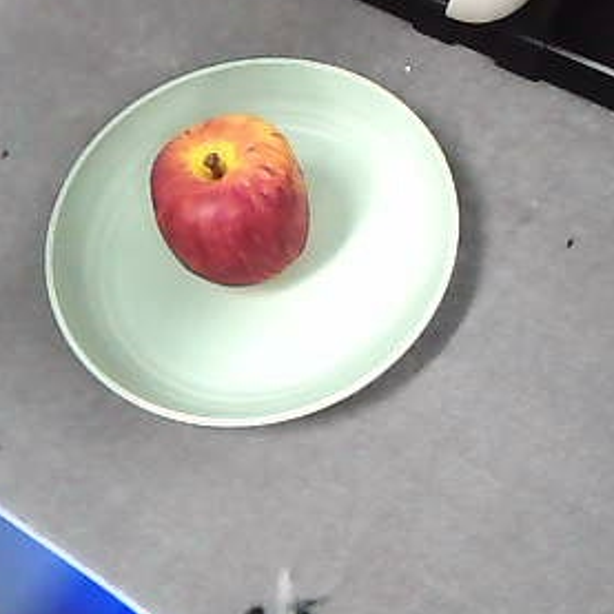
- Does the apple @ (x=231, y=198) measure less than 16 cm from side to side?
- yes
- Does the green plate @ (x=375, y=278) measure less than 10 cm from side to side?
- no
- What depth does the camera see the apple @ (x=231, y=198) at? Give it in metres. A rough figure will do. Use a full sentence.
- The distance between the lens and the apple @ (x=231, y=198) is 0.43 m.
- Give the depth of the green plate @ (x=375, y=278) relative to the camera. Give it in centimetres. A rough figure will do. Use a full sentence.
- The green plate @ (x=375, y=278) has a depth from the camera of 47 cm.
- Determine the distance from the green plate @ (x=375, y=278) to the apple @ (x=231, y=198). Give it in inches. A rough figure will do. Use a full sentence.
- A string stretched from the green plate @ (x=375, y=278) to the apple @ (x=231, y=198) would measure 3 in.
